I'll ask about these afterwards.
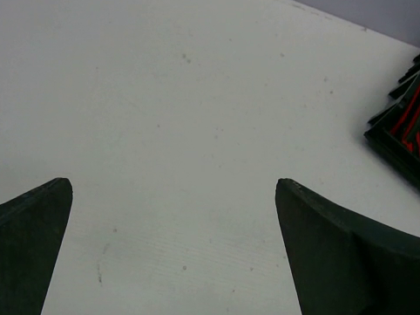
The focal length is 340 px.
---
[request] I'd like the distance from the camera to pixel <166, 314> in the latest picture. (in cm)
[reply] 37.3
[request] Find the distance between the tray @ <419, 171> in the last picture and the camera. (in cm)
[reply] 53.7
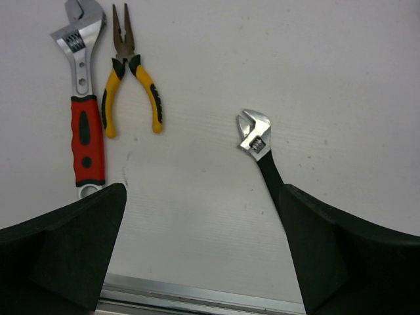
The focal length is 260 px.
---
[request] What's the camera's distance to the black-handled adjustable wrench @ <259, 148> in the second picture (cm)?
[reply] 31.3
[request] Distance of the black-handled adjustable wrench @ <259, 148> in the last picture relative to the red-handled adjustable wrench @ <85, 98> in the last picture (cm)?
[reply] 21.4
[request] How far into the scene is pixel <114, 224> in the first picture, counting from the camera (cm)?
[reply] 39.3
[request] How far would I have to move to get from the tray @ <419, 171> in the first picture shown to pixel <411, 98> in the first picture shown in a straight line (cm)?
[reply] 11.3
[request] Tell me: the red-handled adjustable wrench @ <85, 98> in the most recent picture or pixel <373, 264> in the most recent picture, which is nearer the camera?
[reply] pixel <373, 264> in the most recent picture
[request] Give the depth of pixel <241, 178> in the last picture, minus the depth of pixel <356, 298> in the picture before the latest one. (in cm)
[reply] 23.7
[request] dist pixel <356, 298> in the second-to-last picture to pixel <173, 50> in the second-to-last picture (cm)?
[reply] 49.7
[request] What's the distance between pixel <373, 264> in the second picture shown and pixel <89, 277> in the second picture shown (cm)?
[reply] 10.4
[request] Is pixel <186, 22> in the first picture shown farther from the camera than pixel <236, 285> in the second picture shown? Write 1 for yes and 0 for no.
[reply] 1
